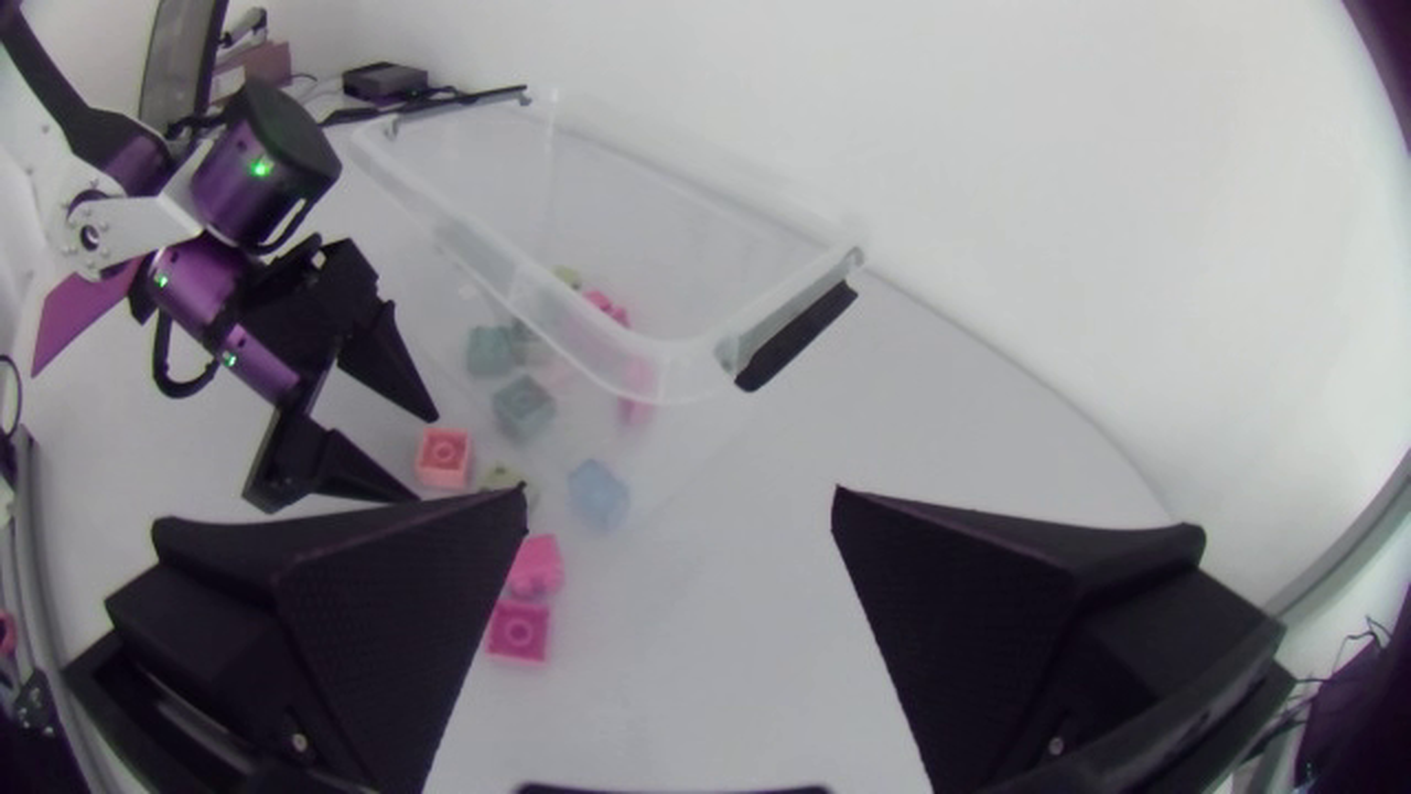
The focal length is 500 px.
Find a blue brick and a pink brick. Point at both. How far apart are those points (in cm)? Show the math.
Blue brick: at (600, 497), depth ~ 27.7 cm
Pink brick: at (444, 455), depth ~ 28.4 cm
Difference across the image ~ 10.4 cm
Depth difference = 28.4 - 27.7 = 0.7 cm
Distance = sqrt(difference across the image**2 + depth difference**2) = sqrt(10.4**2 + 0.7**2) = 10.4 cm
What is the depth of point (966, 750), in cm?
4.7
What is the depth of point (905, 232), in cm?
54.6
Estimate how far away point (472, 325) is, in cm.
39.0
